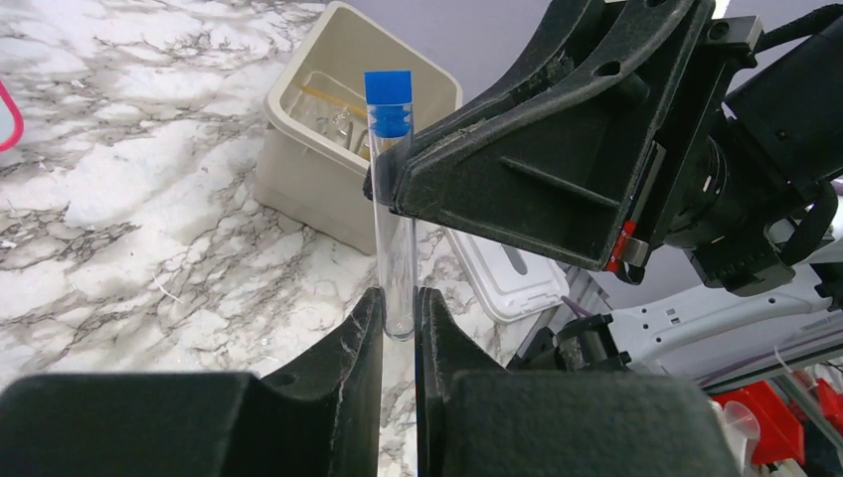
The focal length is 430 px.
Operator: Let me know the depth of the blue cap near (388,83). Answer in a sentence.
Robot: The z-distance from the camera to the blue cap near (388,83) is 11.2 cm.
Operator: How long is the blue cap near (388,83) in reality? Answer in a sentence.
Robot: The real-world length of the blue cap near (388,83) comes to approximately 1.2 cm.
